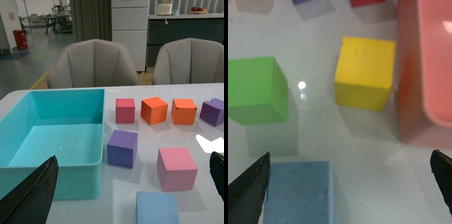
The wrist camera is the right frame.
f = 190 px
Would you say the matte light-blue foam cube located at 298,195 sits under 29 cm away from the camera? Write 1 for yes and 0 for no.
1
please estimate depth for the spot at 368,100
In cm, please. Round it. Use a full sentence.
The depth of the spot at 368,100 is 23 cm.
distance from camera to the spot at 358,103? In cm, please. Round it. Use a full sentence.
The estimated depth of the spot at 358,103 from the camera is 24 cm.
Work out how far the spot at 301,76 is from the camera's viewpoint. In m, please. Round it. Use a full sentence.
The spot at 301,76 sits 0.28 m from the camera.
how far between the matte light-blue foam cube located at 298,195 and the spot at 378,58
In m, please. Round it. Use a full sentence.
The spot at 378,58 lies at a distance from the matte light-blue foam cube located at 298,195 of about 0.16 m.
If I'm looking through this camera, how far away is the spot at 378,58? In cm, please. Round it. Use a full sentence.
The distance from the camera to the spot at 378,58 is 21 cm.
